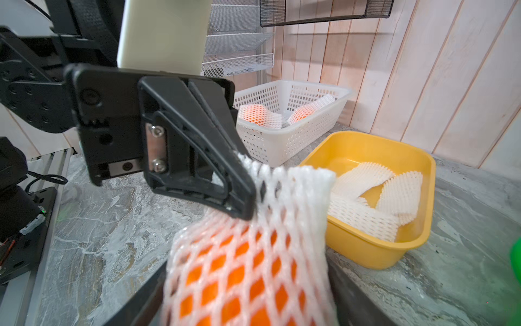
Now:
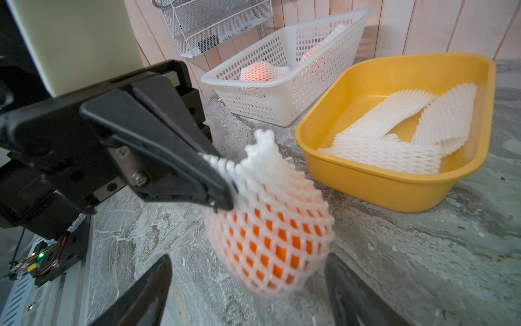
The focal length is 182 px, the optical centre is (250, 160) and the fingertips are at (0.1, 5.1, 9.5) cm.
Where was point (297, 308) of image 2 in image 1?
out of view
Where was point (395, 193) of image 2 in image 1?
[364, 251]
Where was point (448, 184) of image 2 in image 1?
[403, 252]
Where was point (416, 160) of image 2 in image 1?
[380, 226]
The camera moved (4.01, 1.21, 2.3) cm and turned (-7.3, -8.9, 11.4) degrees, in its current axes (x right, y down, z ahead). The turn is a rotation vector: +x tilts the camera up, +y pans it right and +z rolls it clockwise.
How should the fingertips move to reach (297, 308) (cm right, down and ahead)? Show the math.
In image 1: out of view, so can't triangulate
Estimated depth ≈ 16.3 cm
Right of the camera ≈ 4.3 cm
Down from the camera ≈ 12.4 cm
Offset = (right, down, depth) - fingertips = (4.3, 12.4, 16.3) - (0.1, 5.1, 9.5) = (4.2, 7.3, 6.8) cm
Is that point where the fingertips would close? no
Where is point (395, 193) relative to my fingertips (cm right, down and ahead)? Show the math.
In image 1: (364, 251)
Lens distortion: small
Corrected for the turn = (364, 251) rotated by (7.3, 8.9, -11.4) degrees = (416, 205)
Shift in x = 416 - 395 = 21 px
Pixels from centre = 416 - 250 = 166 px
Depth = (focal length × move right - pixels from centre × move ahead) / shift = (182 × 4.01 - 166 × 2.3) / 21 = (729.82 - 381.8) / 21 = 348.02 / 21 = 16.6 cm
Right of the camera ≈ 13.3 cm
Down from the camera ≈ 2.7 cm
Offset = (right, down, depth) - fingertips = (13.3, 2.7, 16.6) - (0.1, 5.1, 9.5) = (13.2, -2.4, 7.1) cm
Is that point where the fingertips would close? no
